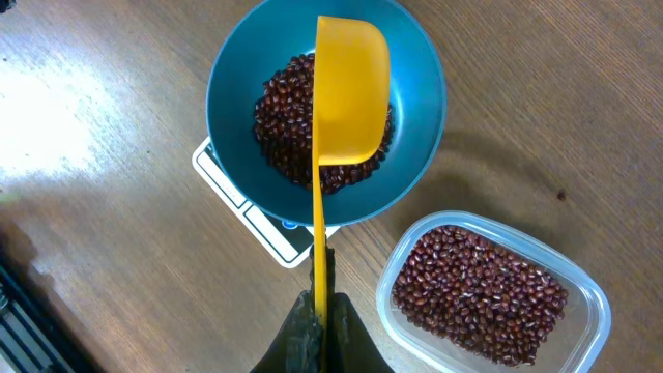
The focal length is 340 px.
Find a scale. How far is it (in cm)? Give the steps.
Pixel: (284, 237)
Opposite edges: (193, 156), (307, 255)
Span in pixels = √((307 - 193)² + (255 - 156)²) = 151 px
Real span ≈ 15.2 cm
Distance = focal length × real span / span in pixels = 340 × 15.2 / 151 = 34.2 cm
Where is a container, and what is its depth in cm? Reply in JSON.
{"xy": [567, 353], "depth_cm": 25.4}
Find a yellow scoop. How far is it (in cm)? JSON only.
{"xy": [350, 88], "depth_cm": 12.4}
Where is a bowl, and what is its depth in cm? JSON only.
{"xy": [272, 35], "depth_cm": 26.2}
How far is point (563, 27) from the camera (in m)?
0.301
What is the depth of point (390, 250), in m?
0.330
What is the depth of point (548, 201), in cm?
30.9
